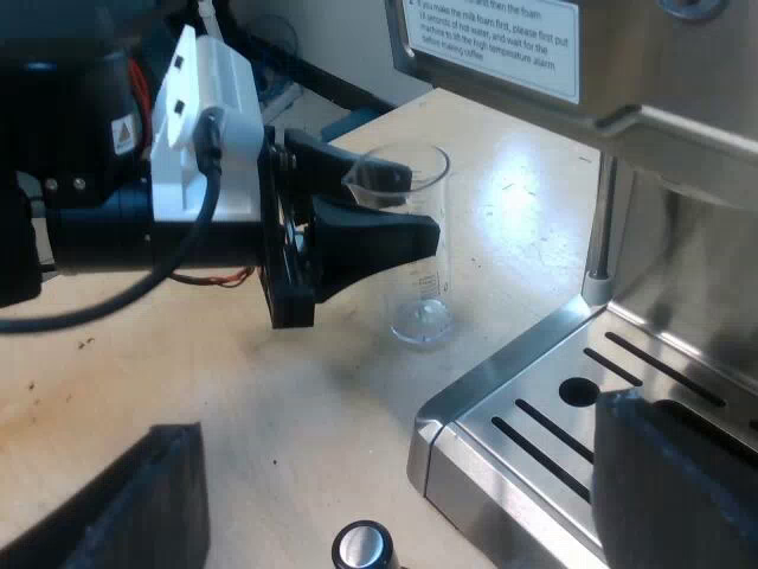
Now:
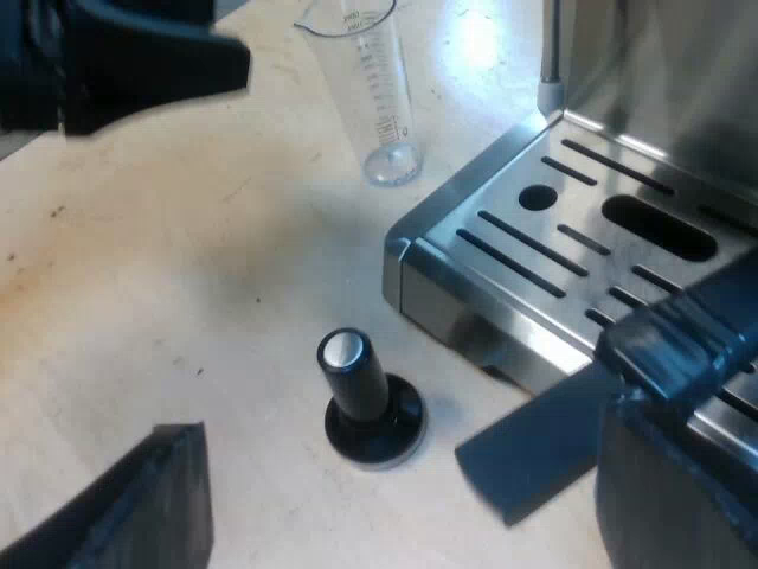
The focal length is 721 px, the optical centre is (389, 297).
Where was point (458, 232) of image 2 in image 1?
[494, 421]
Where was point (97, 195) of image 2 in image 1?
[128, 330]
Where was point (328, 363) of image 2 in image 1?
[344, 561]
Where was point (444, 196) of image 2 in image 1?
[481, 377]
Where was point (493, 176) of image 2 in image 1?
[532, 362]
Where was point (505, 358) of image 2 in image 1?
[531, 566]
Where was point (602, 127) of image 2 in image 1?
[644, 322]
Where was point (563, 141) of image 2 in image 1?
[607, 334]
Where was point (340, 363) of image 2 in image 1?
[356, 563]
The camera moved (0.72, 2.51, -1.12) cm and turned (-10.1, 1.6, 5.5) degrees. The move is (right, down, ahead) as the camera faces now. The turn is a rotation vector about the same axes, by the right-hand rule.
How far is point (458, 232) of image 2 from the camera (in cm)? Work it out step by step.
Same point in image 1: (494, 421)
Lens distortion: small
With the camera's turn undone = (494, 421) rotated by (10.1, -1.6, -5.5) degrees = (477, 283)
Parallax in y = 283 − 232 = 51 px
Pixels from centre = 283 − 297 = -14 px
Depth = (focal length × move down − pixels from centre × move ahead) / parallax = (721 × 2.51 − (-14) × (-1.12)) / 51 = (1809.71 − 15.68) / 51 = 1794.03 / 51 = 35.2 cm
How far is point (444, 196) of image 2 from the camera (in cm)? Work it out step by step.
Same point in image 1: (481, 377)
Lens distortion: small
With the camera's turn undone = (481, 377) rotated by (10.1, -1.6, -5.5) degrees = (461, 241)
Parallax in y = 241 − 196 = 45 px
Pixels from centre = 241 − 297 = -56 px
Depth = (focal length × move down − pixels from centre × move ahead) / parallax = (721 × 2.51 − (-56) × (-1.12)) / 45 = (1809.71 − 62.72) / 45 = 1746.99 / 45 = 38.8 cm
